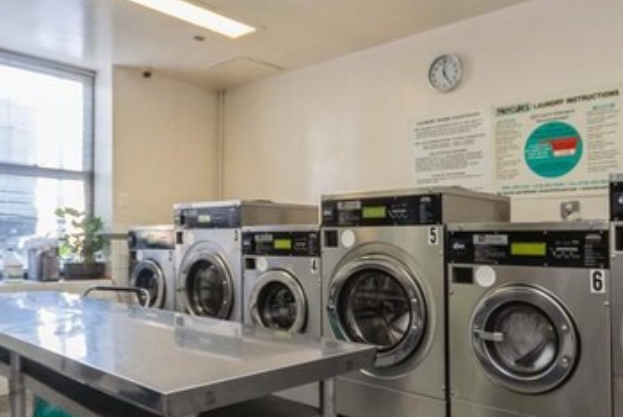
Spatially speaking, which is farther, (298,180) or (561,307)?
(298,180)

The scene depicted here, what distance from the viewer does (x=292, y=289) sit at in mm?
3357

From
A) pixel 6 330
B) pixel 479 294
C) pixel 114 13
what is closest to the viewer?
pixel 6 330

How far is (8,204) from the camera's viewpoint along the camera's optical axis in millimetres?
4462

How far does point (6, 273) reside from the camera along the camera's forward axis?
416cm

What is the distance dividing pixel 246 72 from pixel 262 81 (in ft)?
0.82

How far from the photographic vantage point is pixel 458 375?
8.30 ft

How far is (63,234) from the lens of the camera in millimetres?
4618

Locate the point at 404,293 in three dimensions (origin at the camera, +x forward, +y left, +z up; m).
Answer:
(2.81, -0.50, -0.45)

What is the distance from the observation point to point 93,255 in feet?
15.0

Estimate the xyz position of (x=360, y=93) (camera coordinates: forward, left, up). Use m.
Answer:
(4.38, -0.39, 0.91)

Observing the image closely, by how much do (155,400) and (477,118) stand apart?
3206 mm

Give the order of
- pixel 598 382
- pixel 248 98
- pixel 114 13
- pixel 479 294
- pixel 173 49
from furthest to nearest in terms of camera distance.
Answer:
pixel 248 98, pixel 173 49, pixel 114 13, pixel 479 294, pixel 598 382

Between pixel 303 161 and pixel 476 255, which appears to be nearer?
pixel 476 255

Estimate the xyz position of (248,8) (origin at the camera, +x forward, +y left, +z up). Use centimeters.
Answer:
(362, 41, 129)

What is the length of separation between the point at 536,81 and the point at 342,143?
157 cm

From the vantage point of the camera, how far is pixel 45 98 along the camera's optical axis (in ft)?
15.8

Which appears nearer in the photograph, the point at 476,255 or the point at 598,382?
the point at 598,382

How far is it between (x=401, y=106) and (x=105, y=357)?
3265mm

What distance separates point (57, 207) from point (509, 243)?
3.90 metres

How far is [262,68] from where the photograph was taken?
4.86m

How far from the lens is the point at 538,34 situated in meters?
3.46

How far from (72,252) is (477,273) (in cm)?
352
